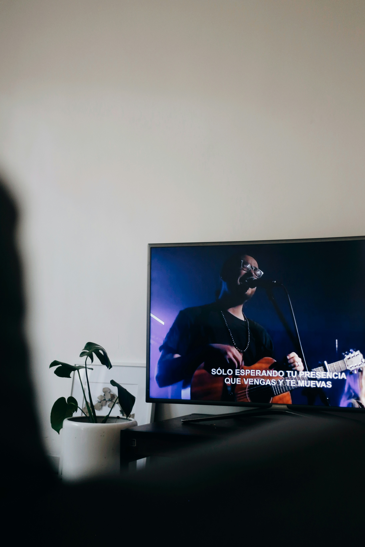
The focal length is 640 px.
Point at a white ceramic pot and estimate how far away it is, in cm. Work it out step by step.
Location: (91, 447)
Edge pixels: (59, 472), (129, 418)
Size in the image = √((129 − 59)² + (472 − 418)²) = 88 px
True size ≈ 32.3 cm
Depth = focal length × true size ÷ size in the image = 640 × 32.3 ÷ 88 = 234.9 cm
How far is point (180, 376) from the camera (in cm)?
251.2
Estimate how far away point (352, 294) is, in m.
2.363
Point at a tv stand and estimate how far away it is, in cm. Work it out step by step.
Location: (245, 413)
Edge pixels: (181, 420), (301, 414)
Size in the image = √((301 − 181)² + (420 − 414)²) = 120 px
True size ≈ 45.6 cm
Depth = focal length × true size ÷ size in the image = 640 × 45.6 ÷ 120 = 243.2 cm
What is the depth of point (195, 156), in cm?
295.2
